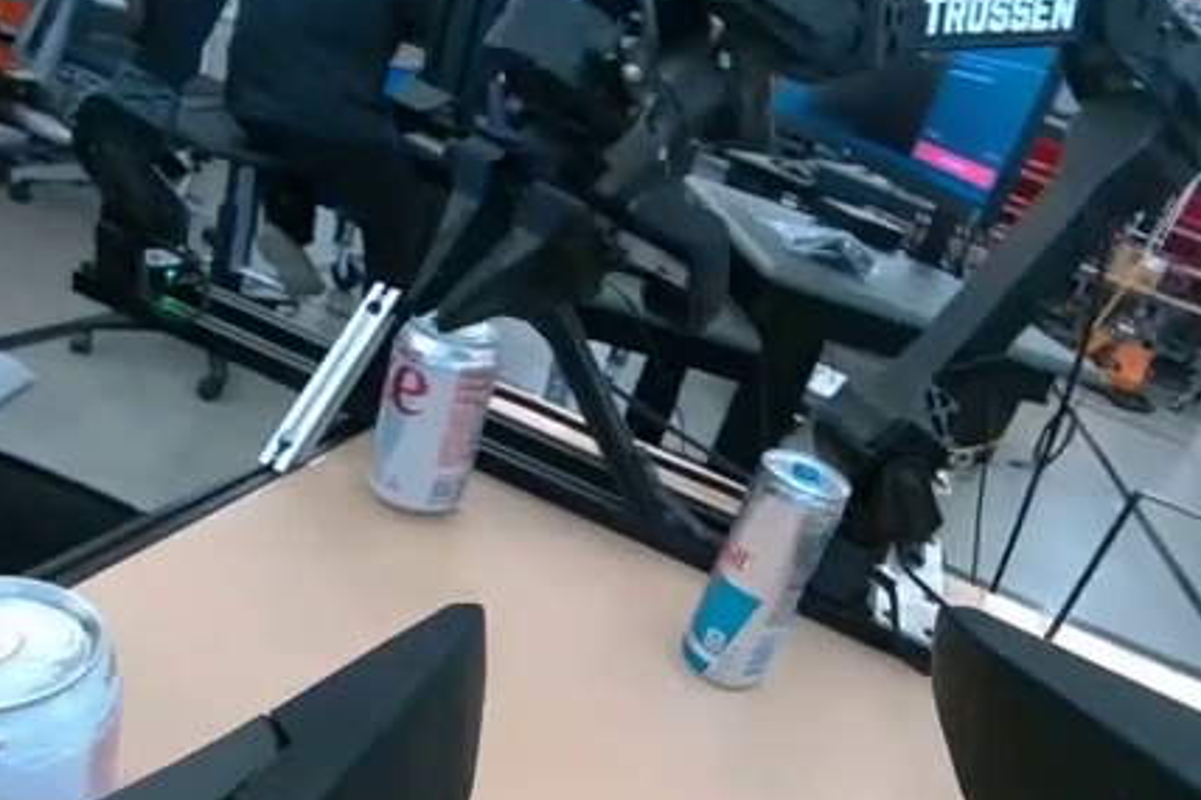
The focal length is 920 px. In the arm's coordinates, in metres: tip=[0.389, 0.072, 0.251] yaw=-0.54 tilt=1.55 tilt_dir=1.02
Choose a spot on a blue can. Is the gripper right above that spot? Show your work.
Blue can: at (764, 565)
Where the gripper would land: below the image
Error right in the image ≈ 0.120 m
Error up in the image ≈ 0.372 m
Image right, in the arm's axes = (cos(yaw), sin(yaw)) = (cos(-0.54), sin(-0.54)) = (0.858, -0.514)
Image up, in the arm's axes = (-sin(yaw), cos(yaw)) = (0.514, 0.858)
Move = error right × image right + error up × image up = 0.120 × (0.858, -0.514) + 0.372 × (0.514, 0.858) = (0.294, 0.257) m
Goal = tip + move = (0.389, 0.072) + (0.294, 0.257) = (0.683, 0.329) m
Distance to move = √(0.294² + 0.257²) = 0.390 m
Lined up (within 0.02 m)? 0.390 ≥ 0.02, so no
